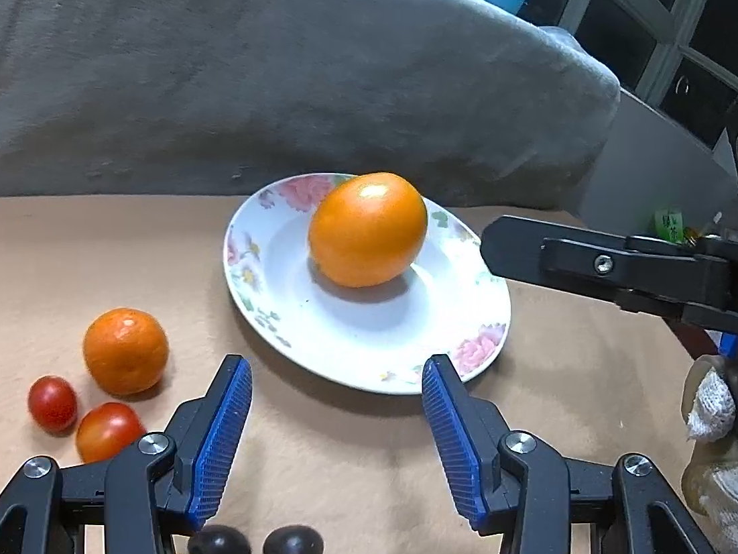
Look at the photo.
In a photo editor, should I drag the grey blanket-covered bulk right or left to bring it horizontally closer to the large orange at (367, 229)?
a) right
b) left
a
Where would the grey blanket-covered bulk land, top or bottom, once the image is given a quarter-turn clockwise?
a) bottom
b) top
b
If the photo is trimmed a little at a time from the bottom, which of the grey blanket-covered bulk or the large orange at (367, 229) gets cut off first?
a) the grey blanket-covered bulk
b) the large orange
b
